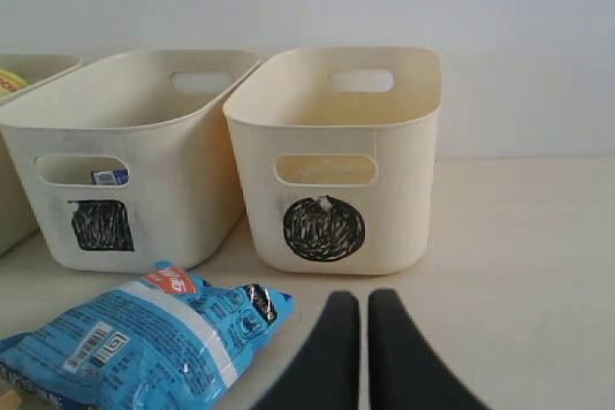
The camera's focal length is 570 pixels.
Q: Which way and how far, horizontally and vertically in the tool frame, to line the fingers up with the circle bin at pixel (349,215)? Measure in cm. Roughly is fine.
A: left 1 cm, down 11 cm
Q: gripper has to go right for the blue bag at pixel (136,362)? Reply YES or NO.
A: NO
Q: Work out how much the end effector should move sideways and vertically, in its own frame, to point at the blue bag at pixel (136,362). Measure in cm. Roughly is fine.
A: left 13 cm, down 14 cm
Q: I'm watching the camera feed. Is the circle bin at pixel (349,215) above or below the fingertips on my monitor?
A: above
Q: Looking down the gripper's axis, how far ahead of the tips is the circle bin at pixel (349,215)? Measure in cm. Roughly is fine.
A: 31 cm
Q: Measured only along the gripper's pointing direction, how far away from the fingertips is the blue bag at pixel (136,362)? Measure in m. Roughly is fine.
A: 0.17 m
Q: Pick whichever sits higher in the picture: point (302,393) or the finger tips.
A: the finger tips
